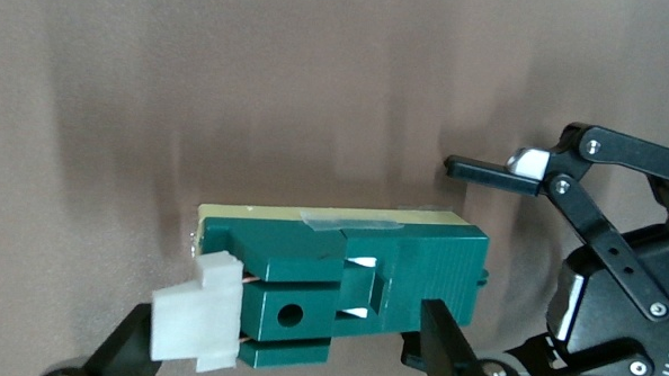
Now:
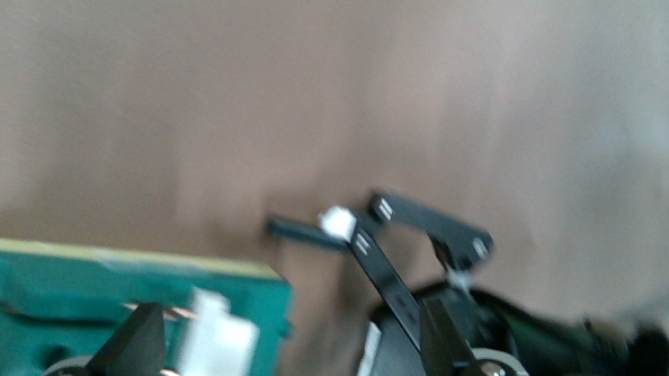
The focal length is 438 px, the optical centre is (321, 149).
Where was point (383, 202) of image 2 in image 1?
[591, 139]
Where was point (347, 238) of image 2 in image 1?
[541, 179]
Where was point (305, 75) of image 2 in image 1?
[479, 2]
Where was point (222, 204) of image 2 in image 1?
[401, 152]
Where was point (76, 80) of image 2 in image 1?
[254, 44]
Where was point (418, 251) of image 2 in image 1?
[605, 183]
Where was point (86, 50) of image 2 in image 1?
[260, 11]
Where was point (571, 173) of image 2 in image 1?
out of view
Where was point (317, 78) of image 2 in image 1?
[491, 3]
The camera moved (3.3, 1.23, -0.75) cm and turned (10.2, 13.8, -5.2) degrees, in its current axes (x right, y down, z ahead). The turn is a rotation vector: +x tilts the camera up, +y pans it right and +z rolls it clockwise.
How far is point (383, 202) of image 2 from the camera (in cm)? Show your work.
In image 1: (591, 139)
Lens distortion: small
With the camera's turn undone = (591, 139) rotated by (-10.2, -13.8, 5.2) degrees = (461, 233)
Parallax in x = 461 - 383 = 78 px
Pixels from centre = 461 - 321 = 140 px
Depth = (focal length * move right - pixels from centre * move ahead) / parallax = (438 * 3.3 - 140 * (-0.75)) / 78 = (1445.4 - (-105)) / 78 = 1550.4 / 78 = 19.9 cm
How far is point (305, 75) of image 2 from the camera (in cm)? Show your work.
In image 1: (479, 2)
Lens distortion: small
With the camera's turn undone = (479, 2) rotated by (-10.2, -13.8, 5.2) degrees = (371, 99)
Parallax in x = 371 - 305 = 66 px
Pixels from centre = 371 - 321 = 50 px
Depth = (focal length * move right - pixels from centre * move ahead) / parallax = (438 * 3.3 - 50 * (-0.75)) / 66 = (1445.4 - (-37.5)) / 66 = 1482.9 / 66 = 22.5 cm
